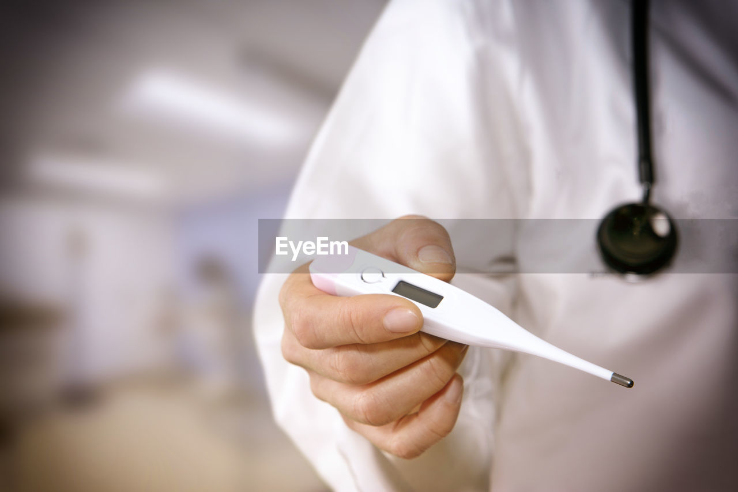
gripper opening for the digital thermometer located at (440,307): 1.9 cm
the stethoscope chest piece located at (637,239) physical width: 4.4 cm
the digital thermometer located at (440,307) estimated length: 12.3 cm
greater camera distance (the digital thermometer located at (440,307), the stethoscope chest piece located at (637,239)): the stethoscope chest piece
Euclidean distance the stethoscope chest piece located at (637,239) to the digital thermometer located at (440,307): 14.6 cm
